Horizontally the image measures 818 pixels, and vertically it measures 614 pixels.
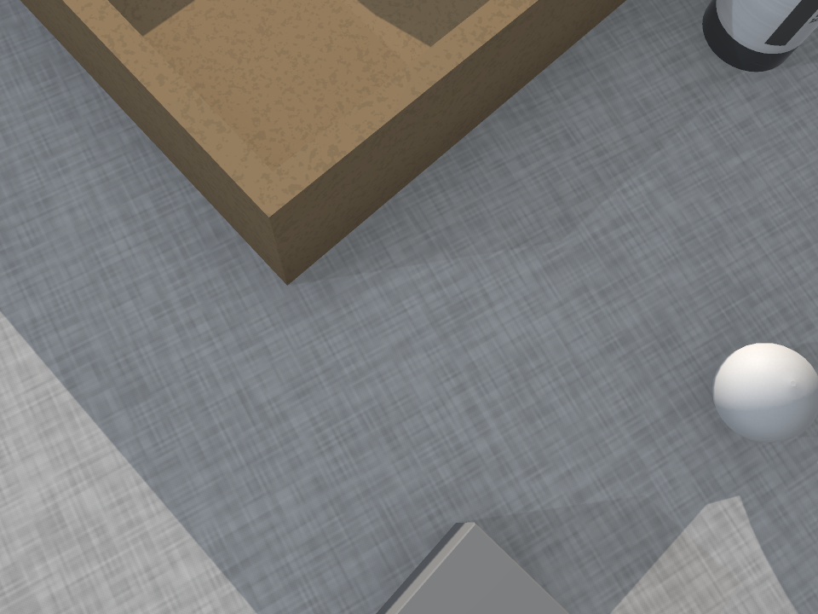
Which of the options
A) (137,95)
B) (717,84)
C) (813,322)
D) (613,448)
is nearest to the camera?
(137,95)

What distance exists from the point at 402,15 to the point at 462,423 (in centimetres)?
19.5

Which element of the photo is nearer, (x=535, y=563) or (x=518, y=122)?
(x=535, y=563)

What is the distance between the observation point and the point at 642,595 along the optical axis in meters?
0.298

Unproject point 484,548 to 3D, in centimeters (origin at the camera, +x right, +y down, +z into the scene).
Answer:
(2.5, 8.1, 25.2)

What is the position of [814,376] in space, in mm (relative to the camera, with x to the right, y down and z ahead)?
(156, 27, 291)

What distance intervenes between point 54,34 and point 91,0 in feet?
0.294

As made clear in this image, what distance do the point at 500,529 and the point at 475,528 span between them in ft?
0.169

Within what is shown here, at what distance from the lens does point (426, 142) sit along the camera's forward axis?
31.4 centimetres

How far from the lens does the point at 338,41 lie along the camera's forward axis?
35.4cm

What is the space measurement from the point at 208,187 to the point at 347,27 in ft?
0.365

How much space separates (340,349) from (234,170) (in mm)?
94

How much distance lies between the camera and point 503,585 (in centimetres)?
25.0

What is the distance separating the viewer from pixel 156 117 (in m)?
0.285

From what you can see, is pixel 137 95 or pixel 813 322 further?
pixel 813 322

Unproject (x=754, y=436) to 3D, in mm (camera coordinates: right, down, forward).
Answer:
(135, 51, 296)

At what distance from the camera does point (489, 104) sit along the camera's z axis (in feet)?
1.111

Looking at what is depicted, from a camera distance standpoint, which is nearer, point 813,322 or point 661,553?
point 661,553

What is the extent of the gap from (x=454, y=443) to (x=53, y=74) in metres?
0.243

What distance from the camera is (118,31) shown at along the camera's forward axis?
0.872ft

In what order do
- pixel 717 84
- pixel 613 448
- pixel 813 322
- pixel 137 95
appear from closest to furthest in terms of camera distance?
pixel 137 95 → pixel 613 448 → pixel 813 322 → pixel 717 84

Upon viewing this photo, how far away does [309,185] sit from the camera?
0.839 feet

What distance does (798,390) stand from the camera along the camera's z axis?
0.285m
